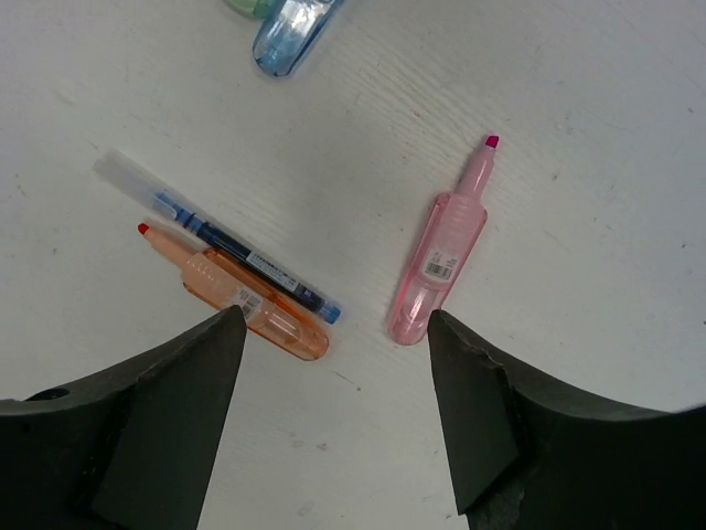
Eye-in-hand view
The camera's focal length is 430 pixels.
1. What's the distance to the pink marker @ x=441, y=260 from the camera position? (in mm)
217mm
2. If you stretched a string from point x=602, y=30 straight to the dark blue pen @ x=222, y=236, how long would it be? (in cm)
20.7cm
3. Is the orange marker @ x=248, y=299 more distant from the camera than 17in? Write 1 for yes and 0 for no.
0
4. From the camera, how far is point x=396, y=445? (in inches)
10.6in
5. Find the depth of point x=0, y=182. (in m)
0.220m
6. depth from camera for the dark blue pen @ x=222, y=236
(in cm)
22.5cm
